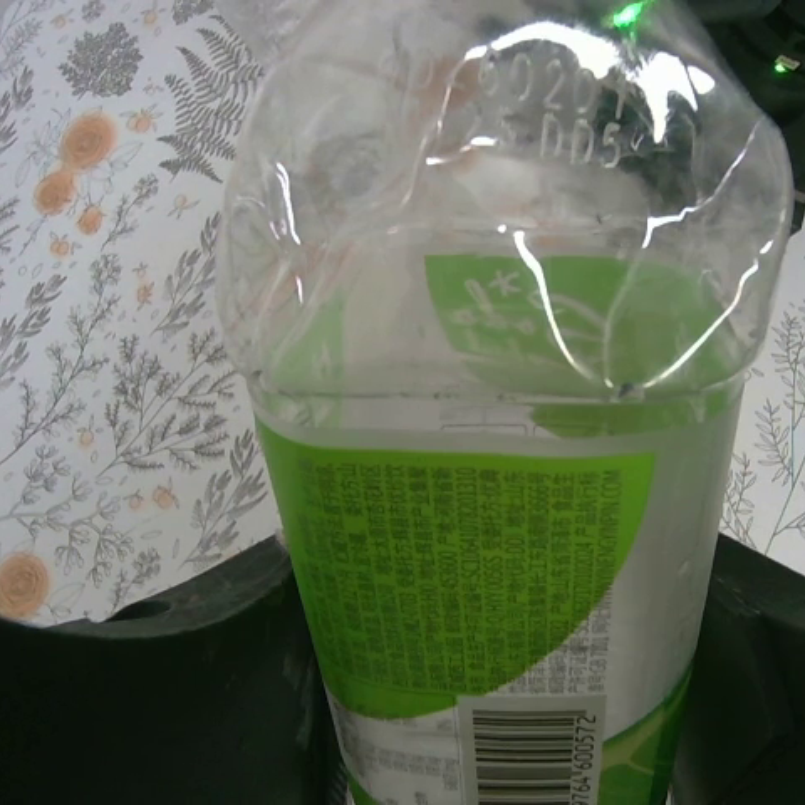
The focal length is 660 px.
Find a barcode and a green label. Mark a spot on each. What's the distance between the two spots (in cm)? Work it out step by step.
Barcode: pixel (530, 750), depth ≈ 7.6 cm
Green label: pixel (448, 569), depth ≈ 6.5 cm
Offset across the image ≈ 2.6 cm
Depth offset = 7.6 - 6.5 = 1.1 cm
Distance = sqrt(offset across the image^2 + depth offset^2) = sqrt(2.6^2 + 1.1^2) = 2.8 cm
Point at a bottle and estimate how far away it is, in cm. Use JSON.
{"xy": [408, 326], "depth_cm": 6.0}
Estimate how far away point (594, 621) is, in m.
0.068
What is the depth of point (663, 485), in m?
0.062
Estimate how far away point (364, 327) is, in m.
0.061
